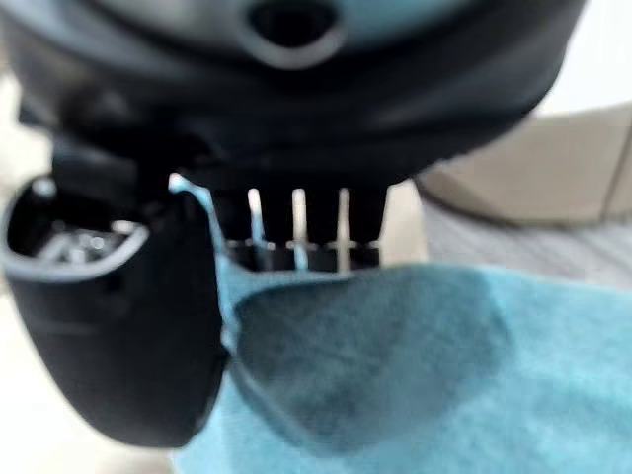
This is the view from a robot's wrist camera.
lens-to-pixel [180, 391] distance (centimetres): 8
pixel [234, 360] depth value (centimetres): 13
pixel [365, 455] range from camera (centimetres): 13
